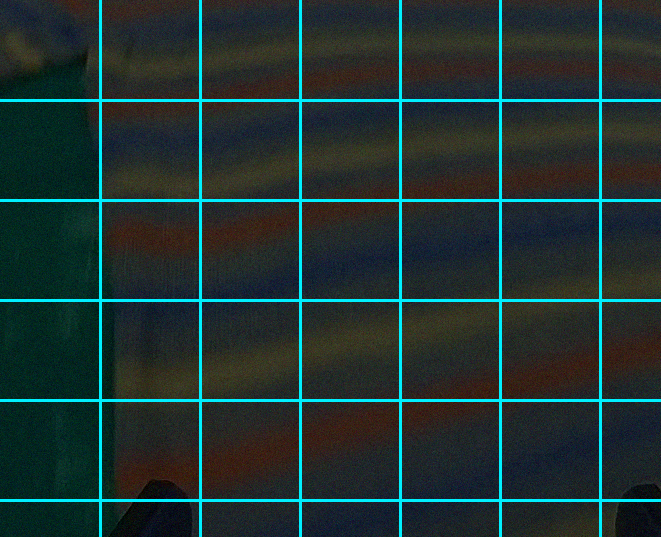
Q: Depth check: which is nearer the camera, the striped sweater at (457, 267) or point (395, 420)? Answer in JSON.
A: {"answer": "point (395, 420)"}
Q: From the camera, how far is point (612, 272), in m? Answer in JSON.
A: {"answer_m": 0.217}
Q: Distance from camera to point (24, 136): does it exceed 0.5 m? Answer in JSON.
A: {"answer": false}
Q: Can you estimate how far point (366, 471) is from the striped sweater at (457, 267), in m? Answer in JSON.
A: {"answer_m": 0.083}
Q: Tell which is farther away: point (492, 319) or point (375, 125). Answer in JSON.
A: {"answer": "point (375, 125)"}
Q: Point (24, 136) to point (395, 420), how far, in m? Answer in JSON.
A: {"answer_m": 0.207}
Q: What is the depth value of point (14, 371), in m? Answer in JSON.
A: {"answer_m": 0.181}
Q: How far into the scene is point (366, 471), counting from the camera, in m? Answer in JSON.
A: {"answer_m": 0.170}
